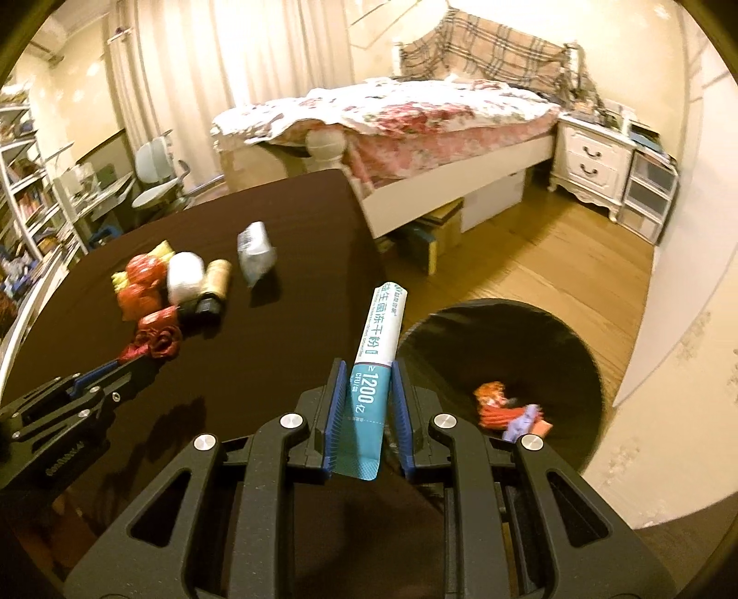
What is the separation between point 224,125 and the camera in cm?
135.6

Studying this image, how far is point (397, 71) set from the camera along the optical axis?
2.23 m

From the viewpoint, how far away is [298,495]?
117 mm

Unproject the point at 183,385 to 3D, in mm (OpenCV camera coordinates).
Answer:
(-140, 66, 173)

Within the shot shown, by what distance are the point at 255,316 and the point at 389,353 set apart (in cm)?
13.6

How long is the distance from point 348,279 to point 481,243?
1.12 meters

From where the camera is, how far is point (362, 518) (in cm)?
11.9

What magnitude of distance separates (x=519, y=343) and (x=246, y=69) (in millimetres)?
3052

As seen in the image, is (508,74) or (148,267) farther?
(508,74)

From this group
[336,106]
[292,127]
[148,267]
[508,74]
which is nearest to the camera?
[148,267]

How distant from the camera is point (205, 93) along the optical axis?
5.893 feet

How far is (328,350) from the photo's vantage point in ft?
0.60

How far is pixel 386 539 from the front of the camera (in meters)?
0.12

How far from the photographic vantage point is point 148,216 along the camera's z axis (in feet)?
6.49

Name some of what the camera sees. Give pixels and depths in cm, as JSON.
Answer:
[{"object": "nightstand", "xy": [595, 161], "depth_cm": 114.3}, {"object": "bed", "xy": [415, 120], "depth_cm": 68.9}, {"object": "black bin", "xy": [531, 341], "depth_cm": 34.0}]

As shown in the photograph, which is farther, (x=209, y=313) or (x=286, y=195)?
(x=286, y=195)

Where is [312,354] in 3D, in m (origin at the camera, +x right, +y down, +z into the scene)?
(-0.038, 0.037, 0.181)

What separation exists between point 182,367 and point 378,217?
751 millimetres
